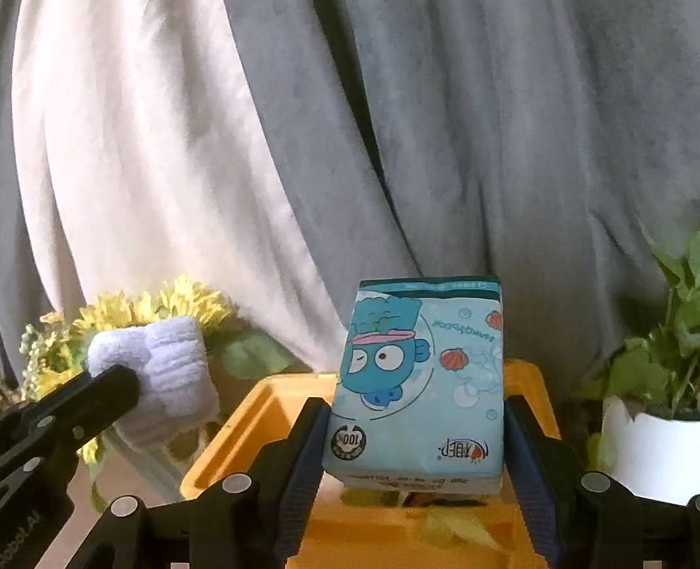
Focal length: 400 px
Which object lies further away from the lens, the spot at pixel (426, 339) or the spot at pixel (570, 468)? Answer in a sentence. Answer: The spot at pixel (426, 339) is more distant.
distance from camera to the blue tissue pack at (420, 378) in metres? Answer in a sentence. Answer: I'd say 0.107 m.
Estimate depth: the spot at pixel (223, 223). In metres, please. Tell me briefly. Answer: Roughly 0.431 m from the viewpoint.
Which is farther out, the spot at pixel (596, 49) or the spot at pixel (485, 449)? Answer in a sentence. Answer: The spot at pixel (596, 49) sits farther back.
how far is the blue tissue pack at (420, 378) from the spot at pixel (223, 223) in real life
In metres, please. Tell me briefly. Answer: Estimated: 0.374 m.
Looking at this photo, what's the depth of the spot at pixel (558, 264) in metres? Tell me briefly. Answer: Depth: 0.321 m.
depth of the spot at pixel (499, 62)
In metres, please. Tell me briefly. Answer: 0.276 m.
